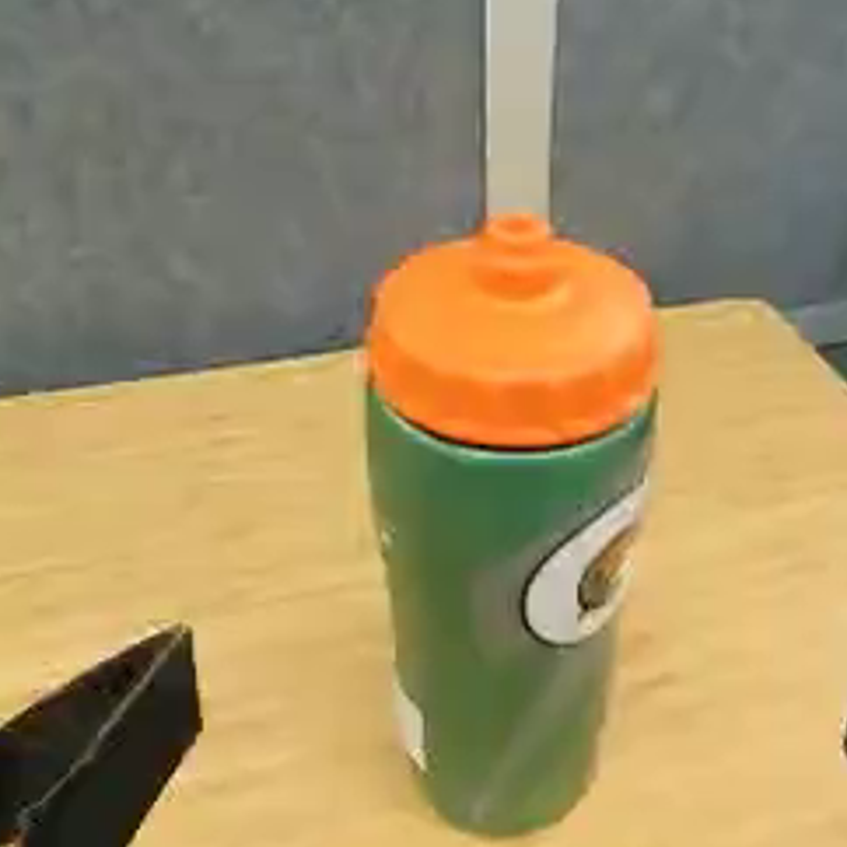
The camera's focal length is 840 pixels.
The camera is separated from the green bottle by 0.18m.
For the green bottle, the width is 0.07m.
